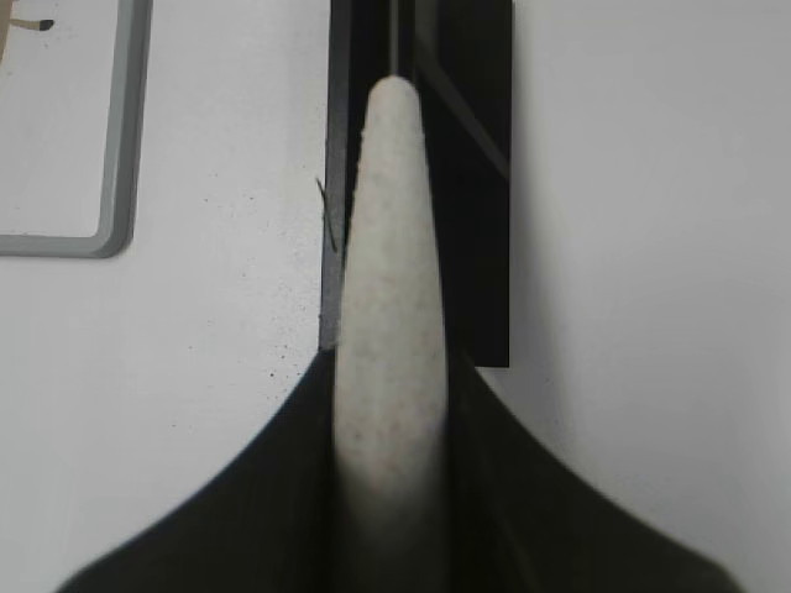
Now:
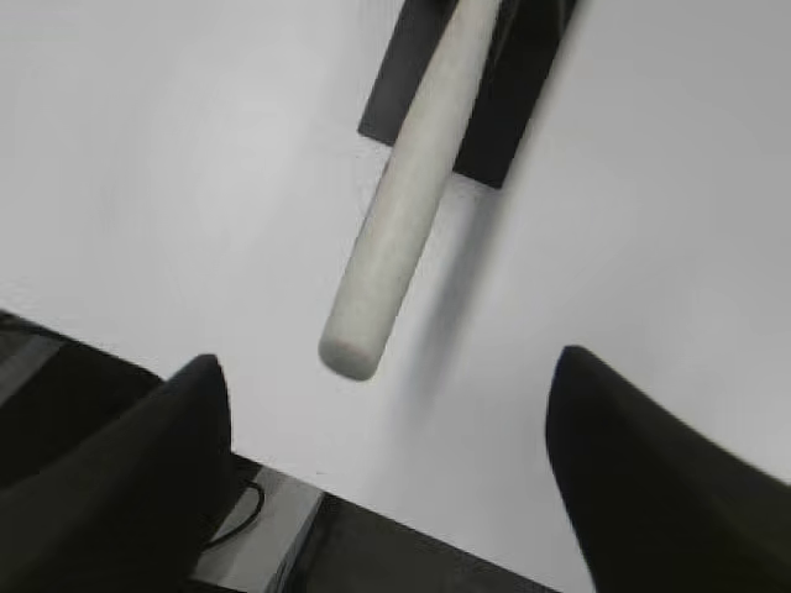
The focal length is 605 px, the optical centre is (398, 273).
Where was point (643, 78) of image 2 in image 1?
[625, 173]
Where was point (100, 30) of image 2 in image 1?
[10, 338]
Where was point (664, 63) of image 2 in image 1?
[642, 148]
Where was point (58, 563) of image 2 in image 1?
on the gripper
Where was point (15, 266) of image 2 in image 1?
out of view
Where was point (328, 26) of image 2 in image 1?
[250, 245]
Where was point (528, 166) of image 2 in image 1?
[531, 318]
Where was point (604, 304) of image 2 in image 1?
[699, 456]
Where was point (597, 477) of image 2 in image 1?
on the gripper
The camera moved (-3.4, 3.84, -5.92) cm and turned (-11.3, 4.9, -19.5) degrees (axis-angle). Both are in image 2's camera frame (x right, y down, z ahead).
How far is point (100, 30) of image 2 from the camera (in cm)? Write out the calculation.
Same point in image 1: (10, 338)
Lens distortion: small
Without the rotation = (10, 338) rotated by (11.3, -4.9, 19.5) degrees = (-54, 67)
Shift in x = -54 - 100 = -154 px
Pixels from centre = -54 - 398 = -452 px
Depth = (focal length × move right - pixels from centre × move ahead) / shift = (605 × (-3.4) - (-452) × (-5.92)) / (-154) = (-2057 - 2675.84) / (-154) = -4732.84 / (-154) = 30.7 cm
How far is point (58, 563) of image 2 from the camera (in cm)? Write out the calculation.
Same point in image 1: it moves with the camera, so can't triangulate
Depth by eye ≈ 6.1 cm
